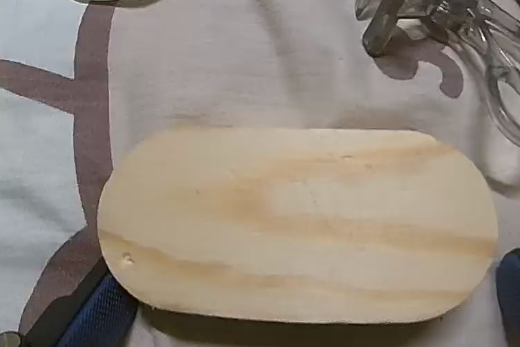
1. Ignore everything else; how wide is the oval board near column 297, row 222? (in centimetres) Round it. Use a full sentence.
The breadth of the oval board near column 297, row 222 is about 4 cm.
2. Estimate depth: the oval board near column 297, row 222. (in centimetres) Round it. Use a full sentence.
Looking through the camera, the oval board near column 297, row 222 is about 8 cm away.
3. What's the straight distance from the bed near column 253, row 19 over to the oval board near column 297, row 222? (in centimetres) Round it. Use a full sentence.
Between the bed near column 253, row 19 and the oval board near column 297, row 222, the distance is 7 cm.
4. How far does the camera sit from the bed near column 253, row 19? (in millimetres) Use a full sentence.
From the lens, the bed near column 253, row 19 is about 131 mm away.
